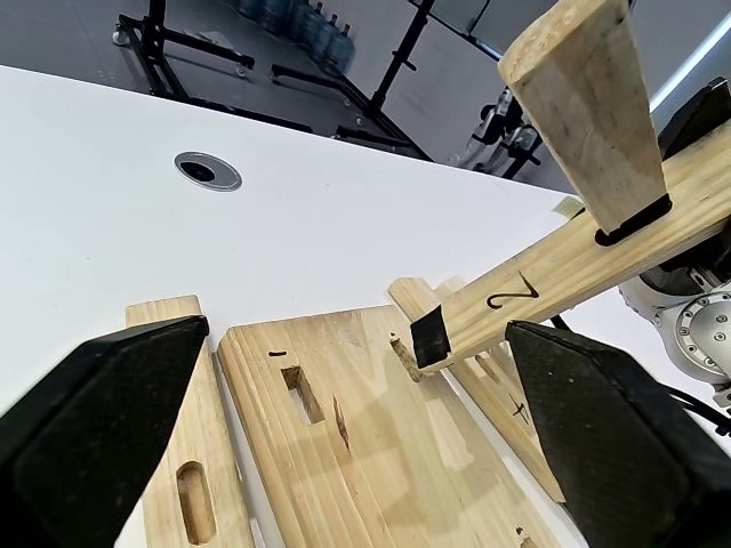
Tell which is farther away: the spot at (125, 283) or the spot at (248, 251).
the spot at (248, 251)

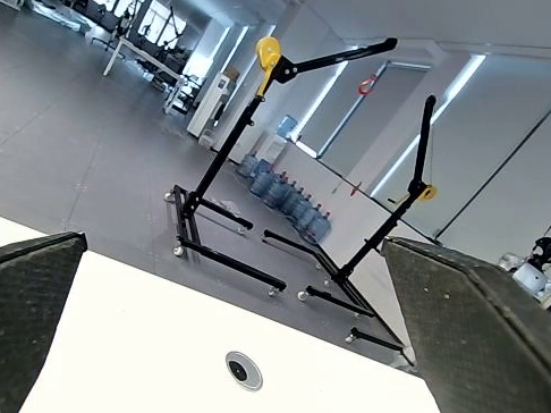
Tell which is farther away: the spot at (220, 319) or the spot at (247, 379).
the spot at (220, 319)

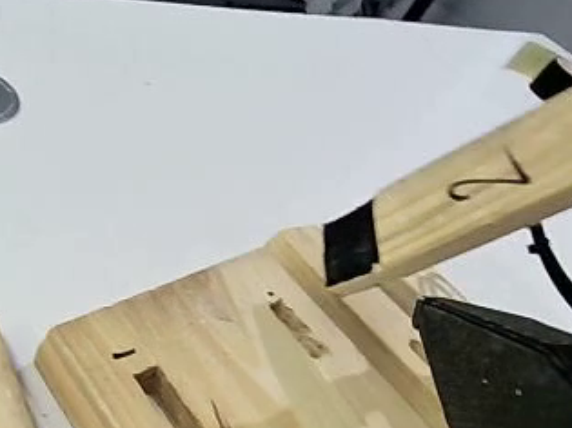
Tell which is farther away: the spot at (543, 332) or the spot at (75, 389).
the spot at (75, 389)

